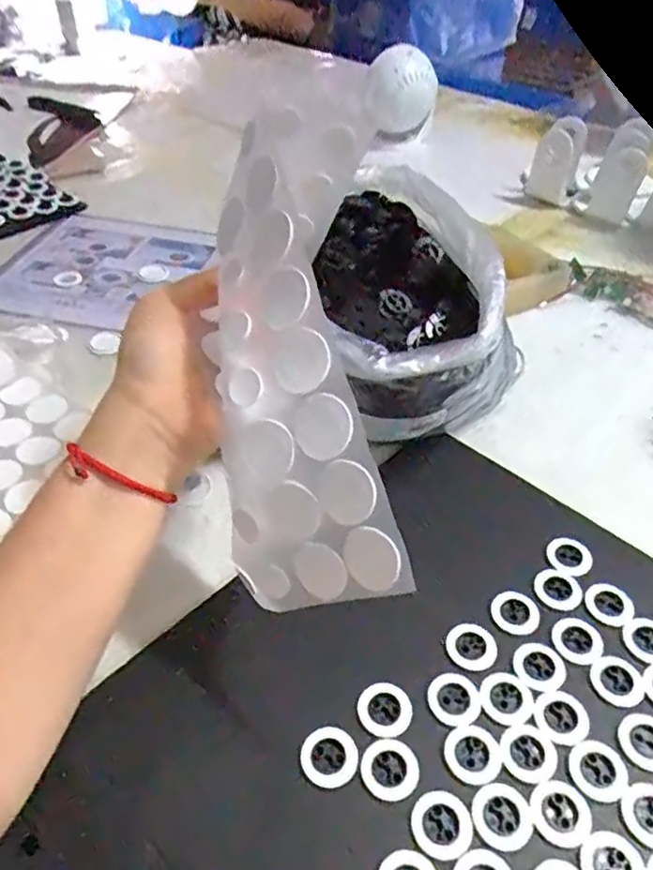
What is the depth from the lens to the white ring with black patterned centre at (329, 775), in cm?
33.1
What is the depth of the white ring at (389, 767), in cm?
32.7
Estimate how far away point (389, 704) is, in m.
0.344
